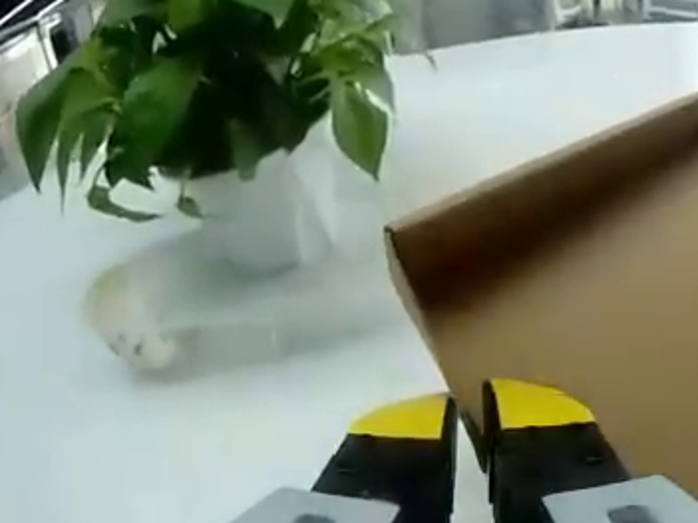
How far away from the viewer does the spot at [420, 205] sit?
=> around 0.431 metres
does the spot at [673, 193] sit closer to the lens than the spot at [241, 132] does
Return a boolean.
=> true
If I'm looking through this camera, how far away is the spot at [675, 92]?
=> around 0.478 metres
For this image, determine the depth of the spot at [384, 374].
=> around 0.302 metres
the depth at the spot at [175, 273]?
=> around 0.458 metres
